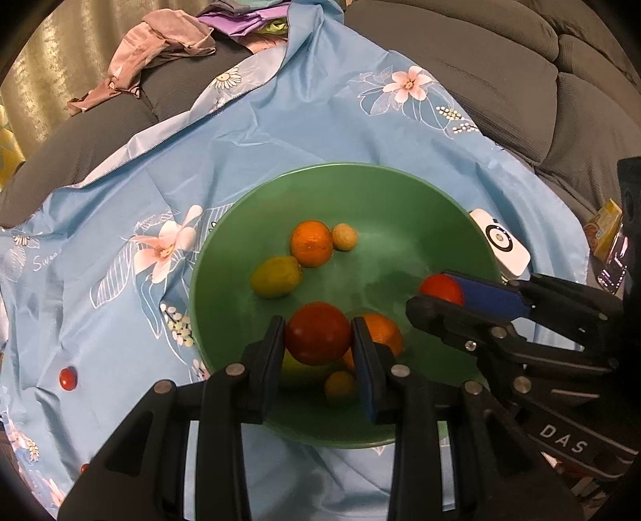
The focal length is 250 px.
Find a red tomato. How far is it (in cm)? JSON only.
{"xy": [317, 332], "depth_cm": 10.2}
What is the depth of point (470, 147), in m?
0.34
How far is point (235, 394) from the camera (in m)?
0.07
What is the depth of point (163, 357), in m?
0.19
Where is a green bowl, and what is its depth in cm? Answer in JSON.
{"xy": [415, 232], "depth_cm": 21.2}
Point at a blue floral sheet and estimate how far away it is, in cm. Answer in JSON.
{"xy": [279, 114], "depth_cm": 42.4}
